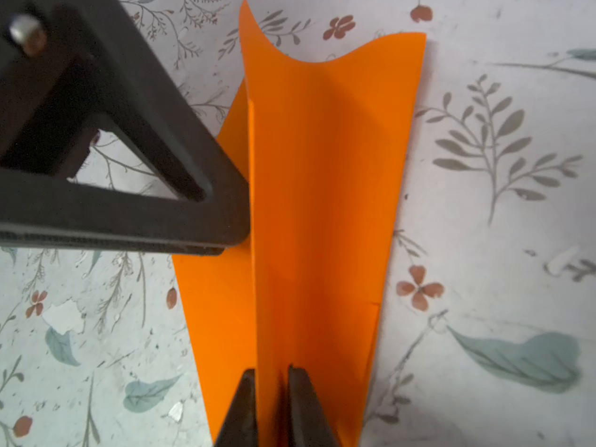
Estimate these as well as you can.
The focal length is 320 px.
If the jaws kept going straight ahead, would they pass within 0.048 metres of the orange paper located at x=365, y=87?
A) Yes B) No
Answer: B)
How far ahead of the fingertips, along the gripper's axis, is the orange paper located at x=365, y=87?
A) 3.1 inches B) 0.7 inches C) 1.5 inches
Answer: A)
